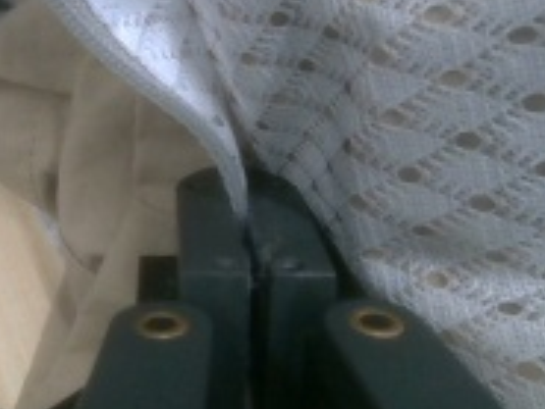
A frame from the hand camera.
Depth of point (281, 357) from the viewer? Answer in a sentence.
Point (281, 357) is at a depth of 3.2 in.

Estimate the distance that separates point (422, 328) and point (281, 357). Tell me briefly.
Straight-line distance, point (422, 328) to point (281, 357): 0.7 in.

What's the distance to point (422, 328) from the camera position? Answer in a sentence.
The depth of point (422, 328) is 2.9 in.

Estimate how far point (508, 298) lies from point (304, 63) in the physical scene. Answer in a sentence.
The Euclidean distance from point (304, 63) to point (508, 298) measures 1.5 in.

